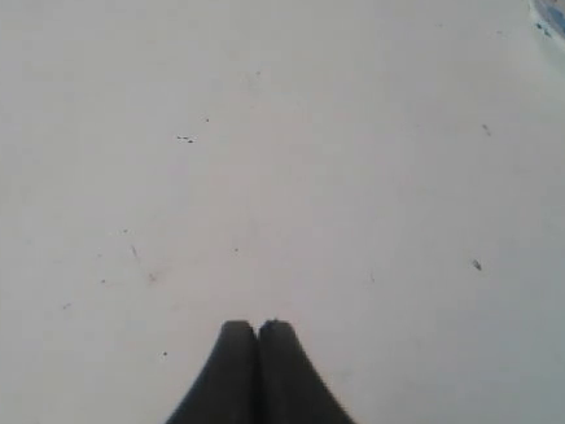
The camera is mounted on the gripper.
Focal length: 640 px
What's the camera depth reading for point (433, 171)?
29.1 cm
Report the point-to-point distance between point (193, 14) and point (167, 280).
17.4 cm
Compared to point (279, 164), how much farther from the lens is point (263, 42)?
5.1 cm
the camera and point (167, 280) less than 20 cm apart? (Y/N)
N
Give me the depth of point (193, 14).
36.4 cm
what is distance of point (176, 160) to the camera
29.8 cm
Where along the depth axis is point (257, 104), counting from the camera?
31.8 cm
